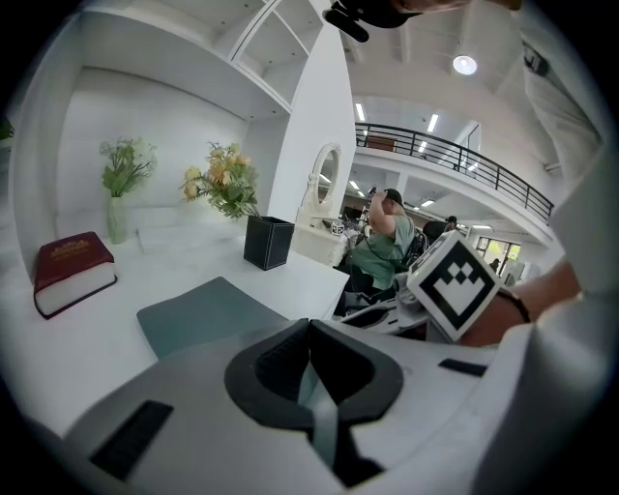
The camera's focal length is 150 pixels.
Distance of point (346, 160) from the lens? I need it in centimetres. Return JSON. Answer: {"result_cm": 186.2}
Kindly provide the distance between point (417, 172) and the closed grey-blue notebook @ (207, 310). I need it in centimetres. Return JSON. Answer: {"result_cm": 470.8}
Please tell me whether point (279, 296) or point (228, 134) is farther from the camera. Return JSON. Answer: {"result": "point (228, 134)"}
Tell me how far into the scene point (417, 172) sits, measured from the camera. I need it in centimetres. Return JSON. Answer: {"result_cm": 312.2}
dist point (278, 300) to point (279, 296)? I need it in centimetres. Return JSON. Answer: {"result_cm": 1.2}
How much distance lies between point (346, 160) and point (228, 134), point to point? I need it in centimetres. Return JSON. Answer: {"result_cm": 179.1}
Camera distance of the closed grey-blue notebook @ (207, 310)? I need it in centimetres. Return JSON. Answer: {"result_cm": 17.2}
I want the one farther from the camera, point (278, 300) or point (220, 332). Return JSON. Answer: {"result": "point (278, 300)"}
